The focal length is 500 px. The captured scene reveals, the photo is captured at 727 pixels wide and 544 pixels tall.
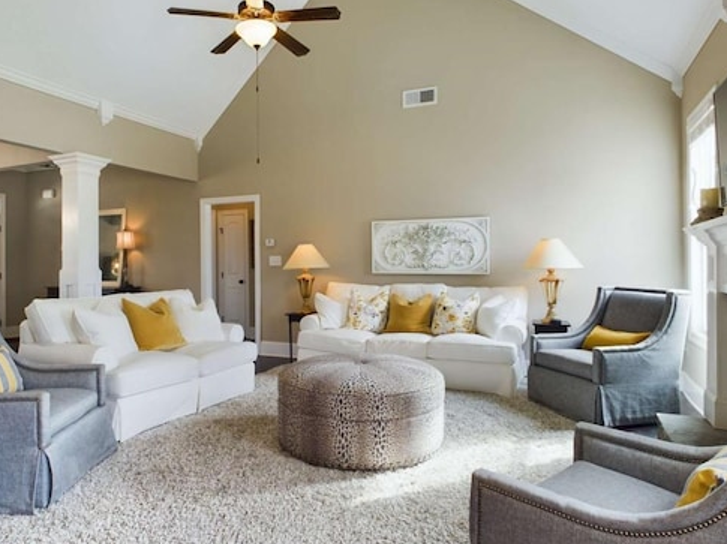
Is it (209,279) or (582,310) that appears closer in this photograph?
(582,310)

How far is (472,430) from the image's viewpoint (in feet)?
11.2

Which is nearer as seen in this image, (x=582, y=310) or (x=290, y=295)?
(x=582, y=310)

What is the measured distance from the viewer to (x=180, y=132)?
622 centimetres

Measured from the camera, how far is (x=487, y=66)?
5.25m

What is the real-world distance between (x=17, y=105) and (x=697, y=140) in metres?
5.84

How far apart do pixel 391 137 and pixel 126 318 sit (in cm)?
339

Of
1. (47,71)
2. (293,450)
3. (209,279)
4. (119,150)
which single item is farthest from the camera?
(209,279)

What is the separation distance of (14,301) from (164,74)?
4.87m

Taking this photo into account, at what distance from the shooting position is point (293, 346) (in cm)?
602

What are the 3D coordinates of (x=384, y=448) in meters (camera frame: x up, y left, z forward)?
(-0.95, -0.11, 2.75)

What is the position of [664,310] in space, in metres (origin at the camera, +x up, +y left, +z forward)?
(-0.27, -2.12, 3.75)

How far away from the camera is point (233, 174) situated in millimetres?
6365

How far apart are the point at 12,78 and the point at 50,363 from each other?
109 inches

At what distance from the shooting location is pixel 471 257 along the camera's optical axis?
17.5 ft

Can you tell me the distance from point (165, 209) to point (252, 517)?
544 cm

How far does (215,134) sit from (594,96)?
4427 millimetres

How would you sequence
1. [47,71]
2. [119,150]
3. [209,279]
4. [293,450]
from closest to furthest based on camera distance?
[293,450] < [47,71] < [119,150] < [209,279]

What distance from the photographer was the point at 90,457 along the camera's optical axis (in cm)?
262

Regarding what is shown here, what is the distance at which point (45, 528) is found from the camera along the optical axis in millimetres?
2085

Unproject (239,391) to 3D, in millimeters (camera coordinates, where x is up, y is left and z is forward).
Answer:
(-992, 1038, 4132)

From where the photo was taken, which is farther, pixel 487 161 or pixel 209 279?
pixel 209 279

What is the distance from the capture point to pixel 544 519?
1.24 metres
